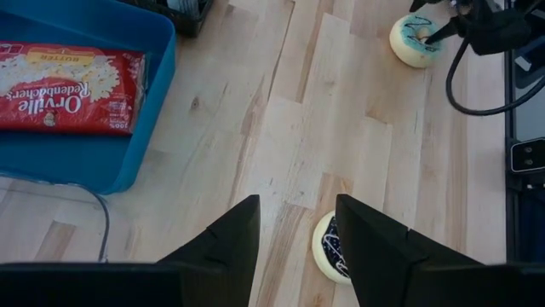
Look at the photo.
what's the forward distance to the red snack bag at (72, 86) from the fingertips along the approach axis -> 18.8 cm along the approach axis.
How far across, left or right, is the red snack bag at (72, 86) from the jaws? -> Should be 21.7 cm to the left.
